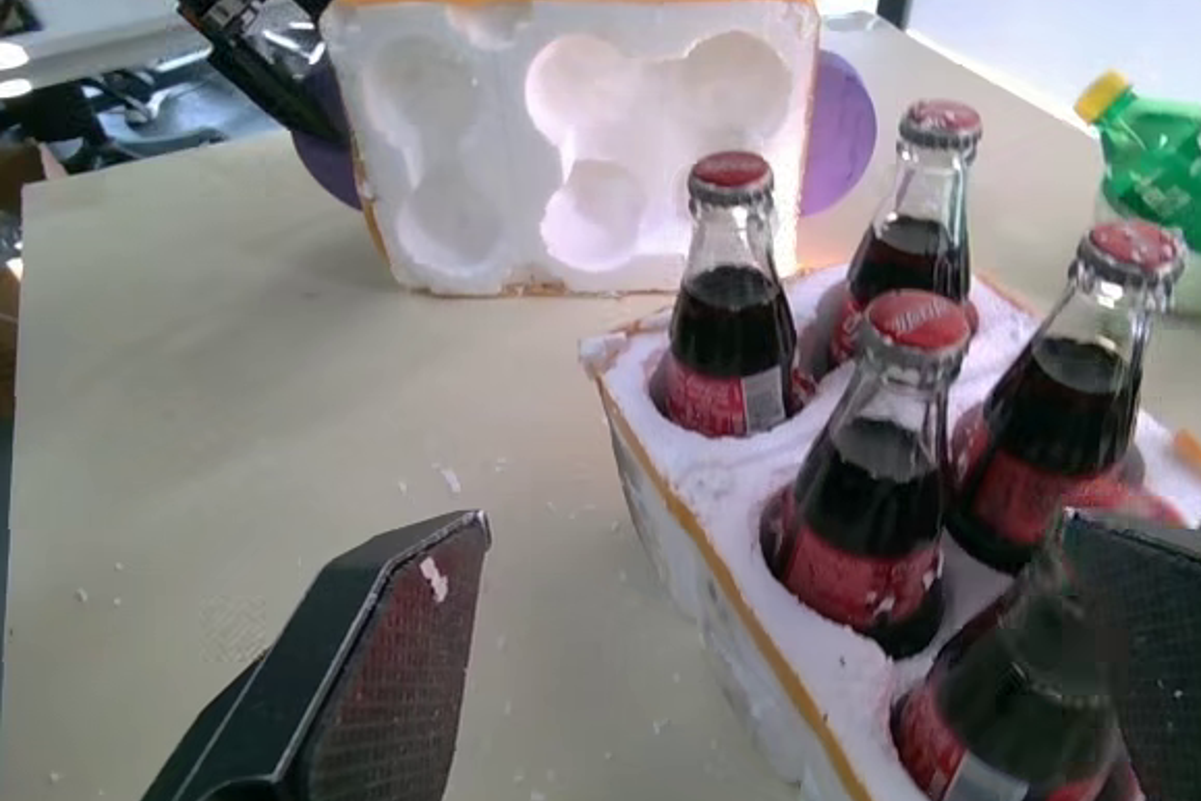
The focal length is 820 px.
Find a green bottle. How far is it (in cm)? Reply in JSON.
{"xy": [1193, 164], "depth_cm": 47.3}
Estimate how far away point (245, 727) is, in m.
0.060
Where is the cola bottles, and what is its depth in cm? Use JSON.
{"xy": [863, 509], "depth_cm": 21.9}
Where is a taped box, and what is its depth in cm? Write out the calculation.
Pixel: (571, 135)
Edge pixels: (355, 147), (805, 147)
Apparent span = 805 − 355 = 450 px
Actual span ≈ 24.8 cm
Distance = focal length × actual span ÷ apparent span = 820 × 24.8 ÷ 450 = 45.2 cm
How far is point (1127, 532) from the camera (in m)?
0.088
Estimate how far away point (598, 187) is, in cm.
46.4
